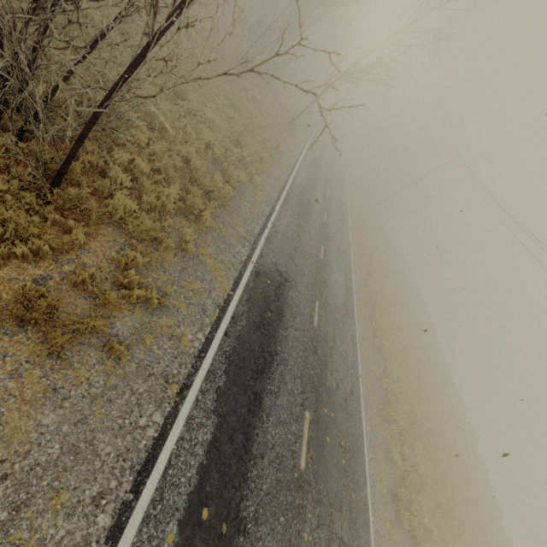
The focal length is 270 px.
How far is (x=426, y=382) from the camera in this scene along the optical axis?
773 inches

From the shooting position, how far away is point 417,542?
9.68 m

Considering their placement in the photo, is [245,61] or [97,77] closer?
[245,61]

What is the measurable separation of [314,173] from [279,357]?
1833cm

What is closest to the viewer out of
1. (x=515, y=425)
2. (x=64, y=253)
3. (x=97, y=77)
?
(x=64, y=253)

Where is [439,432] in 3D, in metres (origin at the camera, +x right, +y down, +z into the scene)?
(10.04, 9.57, 16.52)

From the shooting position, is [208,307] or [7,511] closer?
[7,511]

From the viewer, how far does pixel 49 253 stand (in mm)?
4883

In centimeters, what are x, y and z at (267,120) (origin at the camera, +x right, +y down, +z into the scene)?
(-46, -1094, 1961)

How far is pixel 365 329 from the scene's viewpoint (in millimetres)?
15984

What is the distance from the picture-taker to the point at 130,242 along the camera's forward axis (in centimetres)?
627

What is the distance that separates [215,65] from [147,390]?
58.4ft

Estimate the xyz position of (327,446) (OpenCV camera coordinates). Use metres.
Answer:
(1.61, 5.13, 8.10)

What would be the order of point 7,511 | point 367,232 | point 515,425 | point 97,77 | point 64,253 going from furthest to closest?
point 515,425
point 367,232
point 97,77
point 64,253
point 7,511

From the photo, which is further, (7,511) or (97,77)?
(97,77)

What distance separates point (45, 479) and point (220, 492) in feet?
9.38

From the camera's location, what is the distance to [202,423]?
5.55m

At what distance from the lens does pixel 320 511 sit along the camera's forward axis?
22.1 feet

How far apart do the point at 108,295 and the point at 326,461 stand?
7263 mm

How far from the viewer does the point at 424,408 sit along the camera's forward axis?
55.2 ft

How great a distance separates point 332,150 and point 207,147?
29.2m

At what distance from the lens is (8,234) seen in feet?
14.5
